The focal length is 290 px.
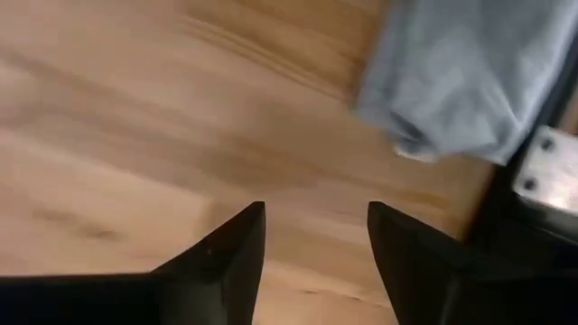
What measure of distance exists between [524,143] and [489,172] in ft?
0.11

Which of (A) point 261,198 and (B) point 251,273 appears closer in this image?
(B) point 251,273

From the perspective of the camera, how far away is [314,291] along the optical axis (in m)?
0.25

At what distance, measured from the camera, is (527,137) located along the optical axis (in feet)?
0.75

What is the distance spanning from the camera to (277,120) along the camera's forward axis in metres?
0.22

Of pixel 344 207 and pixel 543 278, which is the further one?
pixel 344 207

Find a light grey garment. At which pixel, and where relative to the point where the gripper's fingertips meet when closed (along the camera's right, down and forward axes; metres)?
[461,81], offset (0.107, -0.076, 0.096)

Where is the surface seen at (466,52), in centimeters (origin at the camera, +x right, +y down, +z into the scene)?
(12.2, -7.9, 20.7)

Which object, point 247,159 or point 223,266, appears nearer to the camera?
point 223,266

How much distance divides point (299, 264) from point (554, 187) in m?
0.22

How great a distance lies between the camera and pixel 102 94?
0.21m

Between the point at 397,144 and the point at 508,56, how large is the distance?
97 mm

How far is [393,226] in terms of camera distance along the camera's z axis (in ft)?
0.28

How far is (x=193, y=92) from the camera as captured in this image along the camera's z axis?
0.696 ft

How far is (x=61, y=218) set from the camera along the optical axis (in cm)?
21.7

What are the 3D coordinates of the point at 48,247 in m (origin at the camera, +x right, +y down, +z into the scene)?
(-0.187, 0.064, 0.220)

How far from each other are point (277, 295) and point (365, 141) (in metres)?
0.15

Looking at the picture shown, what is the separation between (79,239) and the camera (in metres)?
0.22
